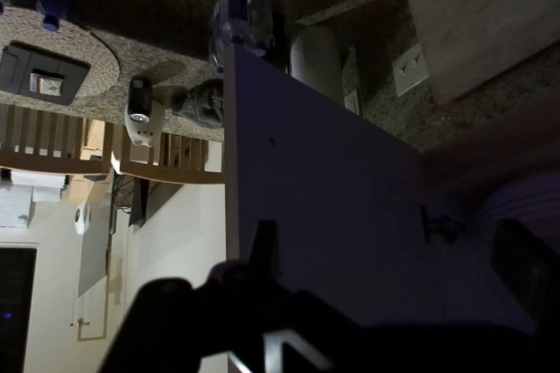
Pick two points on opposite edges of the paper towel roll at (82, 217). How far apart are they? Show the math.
True span ≈ 27.6 cm
Edge pixels: (82, 202), (82, 234)
Span in the image = 234 - 202 = 32 px
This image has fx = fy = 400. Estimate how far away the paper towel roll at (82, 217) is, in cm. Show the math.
Distance from the camera = focal length × true span / span in the image = 400 × 27.6 / 32 = 345.0 cm
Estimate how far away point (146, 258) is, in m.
3.227
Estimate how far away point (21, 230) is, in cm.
357.7
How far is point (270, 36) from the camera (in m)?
1.001
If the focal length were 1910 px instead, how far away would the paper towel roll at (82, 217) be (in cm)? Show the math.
Distance from the camera = focal length × true span / span in the image = 1910 × 27.6 / 32 = 1647.4 cm
